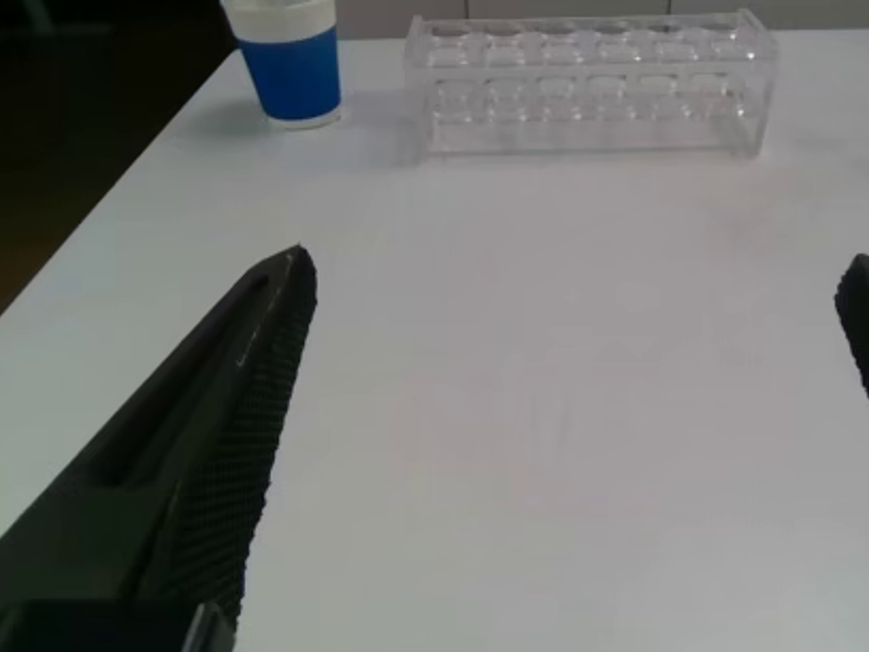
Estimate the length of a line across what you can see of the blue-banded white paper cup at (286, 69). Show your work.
True size ≈ 8.6 cm
Endpoints: (279, 6), (293, 129)
Size in the image = √((293 - 279)² + (129 - 6)²) = 124 px
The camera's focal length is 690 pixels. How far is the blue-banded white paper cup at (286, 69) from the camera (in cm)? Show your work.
Distance from the camera = focal length · true size / size in the image = 690 · 8.6 / 124 = 47.9 cm
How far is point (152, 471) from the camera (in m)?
0.077
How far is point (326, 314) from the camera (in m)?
0.350
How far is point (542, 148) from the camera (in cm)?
47.4
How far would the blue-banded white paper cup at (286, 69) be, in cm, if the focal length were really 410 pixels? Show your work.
Distance from the camera = focal length · true size / size in the image = 410 · 8.6 / 124 = 28.4 cm
